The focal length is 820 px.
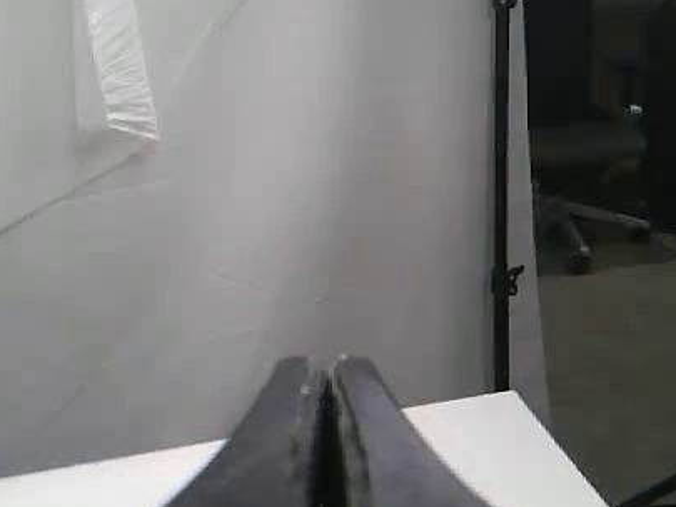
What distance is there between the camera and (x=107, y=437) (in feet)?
3.681

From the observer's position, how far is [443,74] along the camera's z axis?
104.9 cm

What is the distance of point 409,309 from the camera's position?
3.781 ft

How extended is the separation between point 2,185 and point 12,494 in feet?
1.444

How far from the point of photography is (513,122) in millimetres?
1080

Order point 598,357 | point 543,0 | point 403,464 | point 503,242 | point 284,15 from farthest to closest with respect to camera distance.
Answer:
point 543,0 → point 598,357 → point 503,242 → point 284,15 → point 403,464

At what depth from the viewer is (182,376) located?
3.661ft

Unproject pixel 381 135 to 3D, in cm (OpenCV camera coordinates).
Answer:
(5.6, -15.2, 106.1)

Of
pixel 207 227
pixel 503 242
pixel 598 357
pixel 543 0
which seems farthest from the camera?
pixel 543 0

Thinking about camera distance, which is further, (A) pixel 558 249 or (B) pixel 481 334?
(A) pixel 558 249

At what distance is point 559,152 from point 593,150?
0.125 metres

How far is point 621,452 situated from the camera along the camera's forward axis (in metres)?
1.767

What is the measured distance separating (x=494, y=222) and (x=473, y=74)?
20.6 cm

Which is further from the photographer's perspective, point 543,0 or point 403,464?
point 543,0

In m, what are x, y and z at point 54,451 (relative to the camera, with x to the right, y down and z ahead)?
(-0.383, 0.266, 1.113)

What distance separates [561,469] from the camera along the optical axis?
0.647 m

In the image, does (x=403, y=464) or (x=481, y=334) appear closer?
(x=403, y=464)

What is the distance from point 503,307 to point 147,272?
1.618 feet

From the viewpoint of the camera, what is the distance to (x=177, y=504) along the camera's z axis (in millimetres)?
76

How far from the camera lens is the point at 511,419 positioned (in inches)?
28.28

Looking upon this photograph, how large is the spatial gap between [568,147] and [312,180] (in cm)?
176.4

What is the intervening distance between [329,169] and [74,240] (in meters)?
0.337

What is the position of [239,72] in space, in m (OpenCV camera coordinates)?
(-0.120, -0.222, 0.997)
